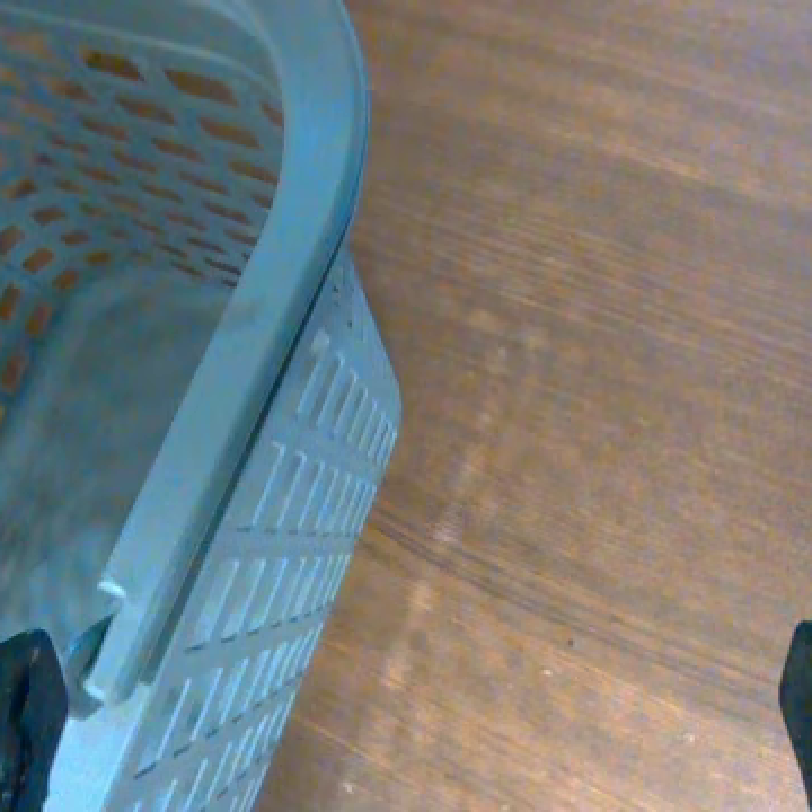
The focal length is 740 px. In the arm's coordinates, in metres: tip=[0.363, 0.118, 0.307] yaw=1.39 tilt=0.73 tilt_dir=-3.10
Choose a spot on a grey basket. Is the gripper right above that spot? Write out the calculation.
Grey basket: at (12, 454)
Spot straight below the gripper: (538, 613)
Gap right in the picture ≈ -0.306 m
Gap up in the picture ≈ 0.089 m
Picture right, in the arm's axes = (cos(yaw), sin(yaw)) = (cos(1.39), sin(1.39)) = (0.180, 0.984)
Picture up, in the arm's axes = (-sin(yaw), cos(yaw)) = (-0.984, 0.180)
Move = gap right × picture right + gap up × picture up = -0.306 × (0.180, 0.984) + 0.089 × (-0.984, 0.180) = (-0.143, -0.285) m
Target = tip + move = (0.363, 0.118) + (-0.143, -0.285) = (0.220, -0.167) m
Length of the move = √((-0.143)² + (-0.285)²) = 0.319 m
Lined up (within 0.02 m)? 0.319 ≥ 0.02, so no
